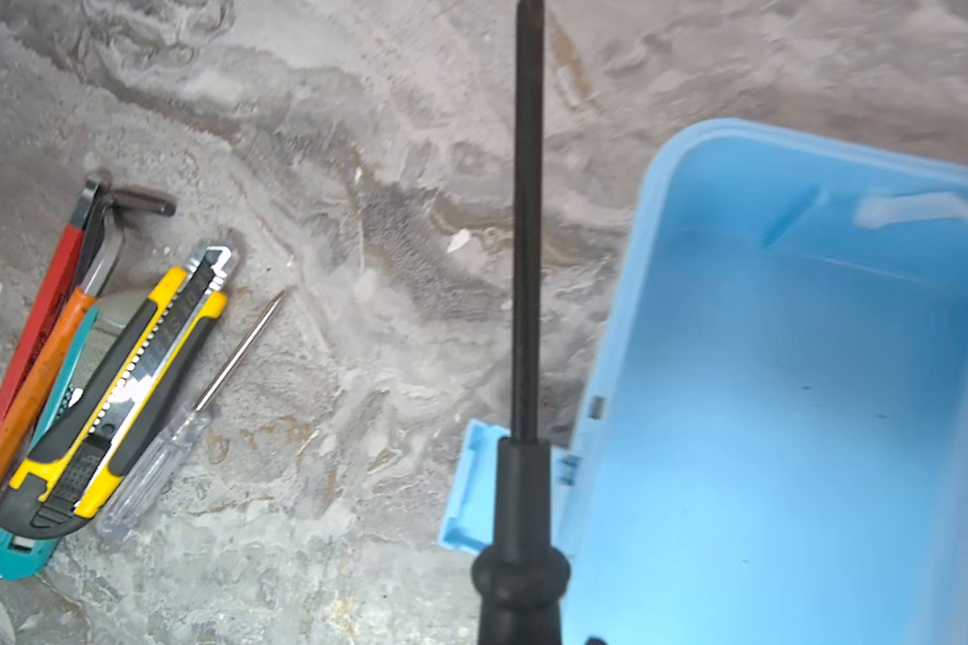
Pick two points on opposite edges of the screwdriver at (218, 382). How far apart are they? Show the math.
True span ≈ 15.1 cm
Opposite edges: (104, 537), (288, 289)
Apparent span = √((288 − 104)² + (537 − 289)²) = 309 px
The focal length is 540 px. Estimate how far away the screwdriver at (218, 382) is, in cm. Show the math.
Depth = focal length × true span ÷ apparent span = 540 × 15.1 ÷ 309 = 26.4 cm
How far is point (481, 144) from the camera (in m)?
0.260
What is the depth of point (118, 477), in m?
0.267
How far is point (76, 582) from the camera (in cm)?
28.2
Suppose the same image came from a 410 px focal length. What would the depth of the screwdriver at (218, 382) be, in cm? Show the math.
Depth = focal length × true span ÷ apparent span = 410 × 15.1 ÷ 309 = 20.0 cm
